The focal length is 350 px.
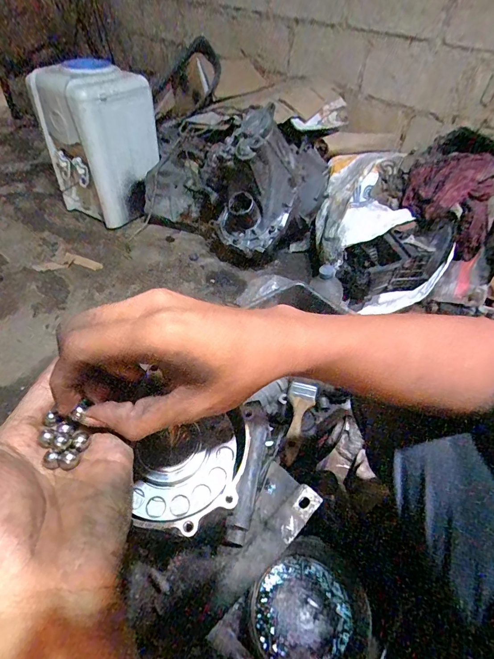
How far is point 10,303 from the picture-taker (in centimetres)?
109.5

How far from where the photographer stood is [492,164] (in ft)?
3.45

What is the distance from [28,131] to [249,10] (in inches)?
51.75

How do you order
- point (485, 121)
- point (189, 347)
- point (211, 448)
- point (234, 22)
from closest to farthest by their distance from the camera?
point (189, 347), point (211, 448), point (485, 121), point (234, 22)

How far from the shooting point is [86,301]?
3.717 ft

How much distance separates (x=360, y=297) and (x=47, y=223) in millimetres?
1221

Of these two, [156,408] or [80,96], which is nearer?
[156,408]

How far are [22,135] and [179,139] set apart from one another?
3.825 feet

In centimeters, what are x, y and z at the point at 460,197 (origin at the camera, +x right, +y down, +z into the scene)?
(60.4, -37.3, 100.4)

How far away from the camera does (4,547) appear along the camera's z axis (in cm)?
13.5

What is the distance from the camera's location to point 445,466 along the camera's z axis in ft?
1.20

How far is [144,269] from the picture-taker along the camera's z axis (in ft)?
4.17

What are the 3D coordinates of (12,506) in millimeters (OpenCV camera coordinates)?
(-95, 72, 144)

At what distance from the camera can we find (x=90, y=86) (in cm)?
108.1

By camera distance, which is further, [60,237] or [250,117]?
[60,237]

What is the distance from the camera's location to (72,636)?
0.13 meters

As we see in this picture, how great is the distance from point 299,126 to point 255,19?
70.0 centimetres

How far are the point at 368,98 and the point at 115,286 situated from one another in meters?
1.21

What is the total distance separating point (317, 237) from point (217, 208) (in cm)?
37.5

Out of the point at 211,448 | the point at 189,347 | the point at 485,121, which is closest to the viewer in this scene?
the point at 189,347

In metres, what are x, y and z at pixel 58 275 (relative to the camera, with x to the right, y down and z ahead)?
(-0.630, -0.179, 1.184)

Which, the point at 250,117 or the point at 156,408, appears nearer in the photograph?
the point at 156,408

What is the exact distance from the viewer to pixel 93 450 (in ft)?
0.64
